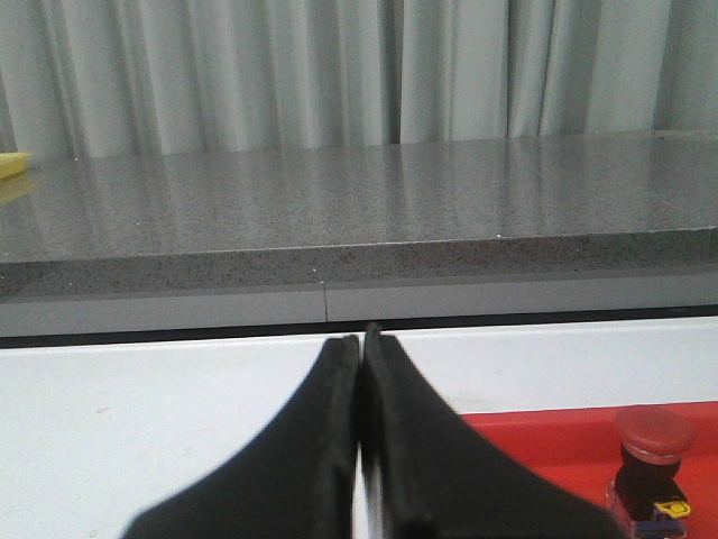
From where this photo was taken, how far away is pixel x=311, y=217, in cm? 64 cm.
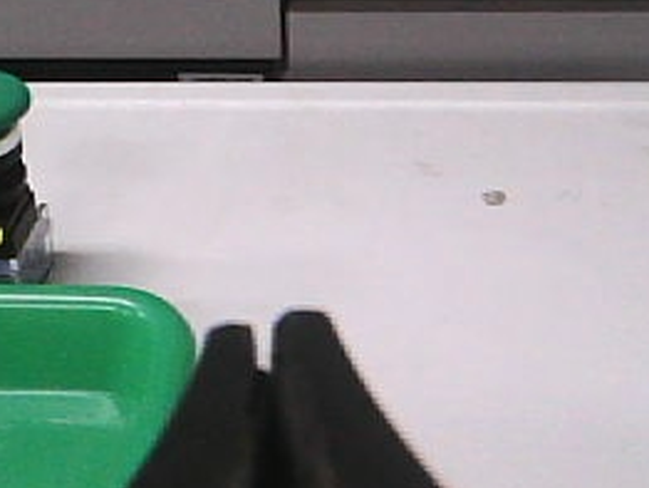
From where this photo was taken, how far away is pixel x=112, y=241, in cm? 45 cm.
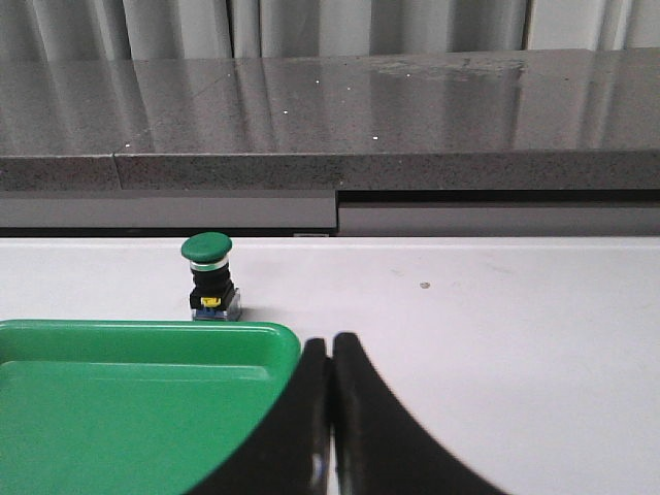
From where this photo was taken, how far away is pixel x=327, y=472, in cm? 6 cm.
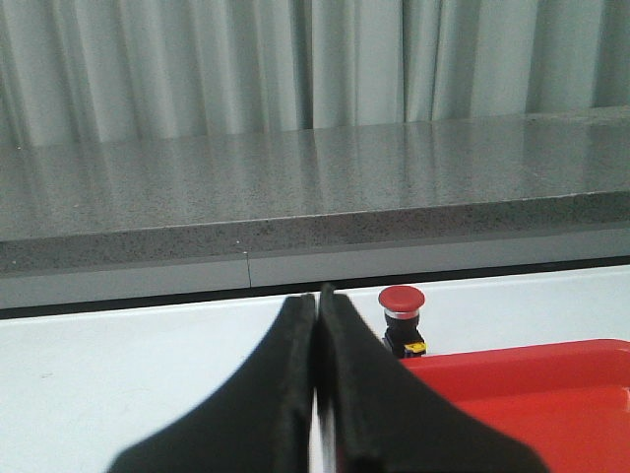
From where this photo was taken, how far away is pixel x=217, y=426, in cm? 6 cm.
